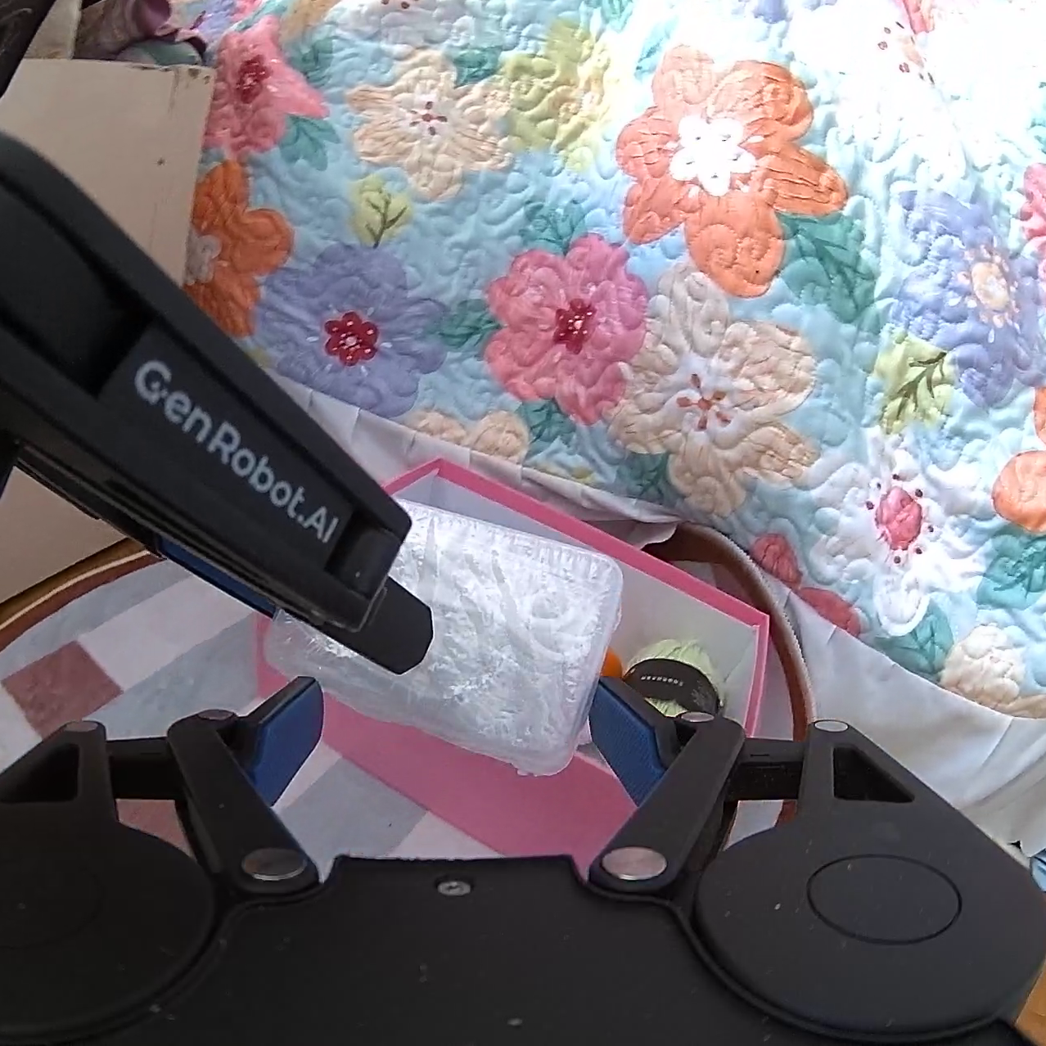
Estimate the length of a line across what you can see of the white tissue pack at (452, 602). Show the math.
Physical span ≈ 5.3 cm
Opposite edges: (409, 725), (482, 521)
Apparent span = sqrt((482 - 409)^2 + (725 - 521)^2) = 217 px
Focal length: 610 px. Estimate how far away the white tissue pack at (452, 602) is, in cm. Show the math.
Distance from the camera = focal length * physical span / apparent span = 610 * 5.3 / 217 = 14.9 cm
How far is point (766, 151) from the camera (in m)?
0.286
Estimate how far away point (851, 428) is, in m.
0.327
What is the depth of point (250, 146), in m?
0.404
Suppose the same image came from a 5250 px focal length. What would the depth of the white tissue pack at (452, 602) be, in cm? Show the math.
Distance from the camera = focal length * physical span / apparent span = 5250 * 5.3 / 217 = 128.2 cm
